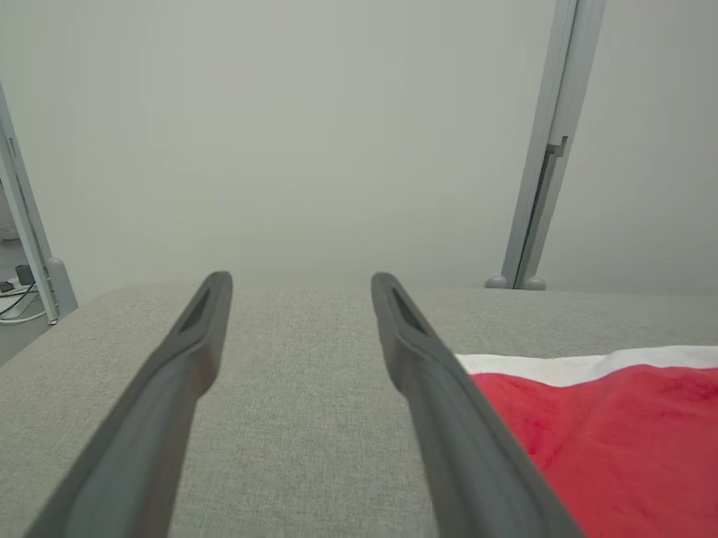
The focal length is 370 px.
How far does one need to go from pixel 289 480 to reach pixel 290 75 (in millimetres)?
597

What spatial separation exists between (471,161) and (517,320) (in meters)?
0.37

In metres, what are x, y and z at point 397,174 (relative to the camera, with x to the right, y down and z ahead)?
(0.069, -0.171, 0.675)

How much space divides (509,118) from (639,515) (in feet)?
1.93

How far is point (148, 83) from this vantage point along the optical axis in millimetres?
602

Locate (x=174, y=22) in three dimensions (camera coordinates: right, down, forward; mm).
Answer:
(-304, -411, 559)

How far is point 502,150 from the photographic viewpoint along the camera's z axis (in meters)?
0.66

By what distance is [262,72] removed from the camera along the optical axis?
1.959ft

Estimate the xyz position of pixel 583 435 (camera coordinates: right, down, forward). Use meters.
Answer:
(0.130, 0.097, 0.230)

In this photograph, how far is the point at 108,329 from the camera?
1.174 feet

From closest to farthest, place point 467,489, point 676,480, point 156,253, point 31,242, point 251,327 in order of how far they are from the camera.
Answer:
point 467,489 → point 676,480 → point 251,327 → point 156,253 → point 31,242

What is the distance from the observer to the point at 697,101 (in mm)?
618

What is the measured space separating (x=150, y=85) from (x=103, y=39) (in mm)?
108

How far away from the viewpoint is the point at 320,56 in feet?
1.93

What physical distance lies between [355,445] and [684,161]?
2.469 feet

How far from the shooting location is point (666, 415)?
24.3 centimetres

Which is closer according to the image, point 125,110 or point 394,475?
point 394,475

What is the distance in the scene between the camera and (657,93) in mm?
613

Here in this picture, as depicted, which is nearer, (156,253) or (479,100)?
(479,100)

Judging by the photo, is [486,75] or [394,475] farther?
[486,75]

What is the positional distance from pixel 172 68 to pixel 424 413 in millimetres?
724

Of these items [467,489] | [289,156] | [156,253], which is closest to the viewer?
[467,489]

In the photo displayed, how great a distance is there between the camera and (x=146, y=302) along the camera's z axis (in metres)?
0.42
